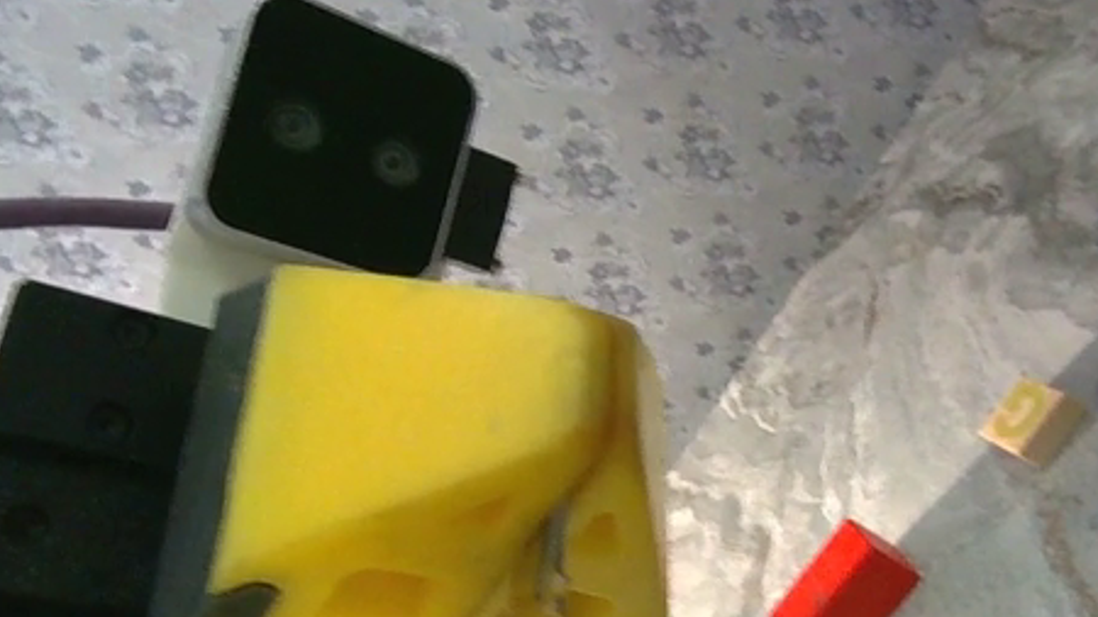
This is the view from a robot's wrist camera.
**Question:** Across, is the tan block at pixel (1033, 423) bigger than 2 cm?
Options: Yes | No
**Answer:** Yes

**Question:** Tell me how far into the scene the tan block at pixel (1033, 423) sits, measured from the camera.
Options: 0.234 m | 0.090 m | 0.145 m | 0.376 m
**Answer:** 0.376 m

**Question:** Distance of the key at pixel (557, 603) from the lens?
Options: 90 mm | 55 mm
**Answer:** 90 mm

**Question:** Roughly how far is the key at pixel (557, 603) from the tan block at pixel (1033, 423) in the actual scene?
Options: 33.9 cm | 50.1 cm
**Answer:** 33.9 cm

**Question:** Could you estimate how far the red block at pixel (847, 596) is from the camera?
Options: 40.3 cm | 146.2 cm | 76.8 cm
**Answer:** 40.3 cm

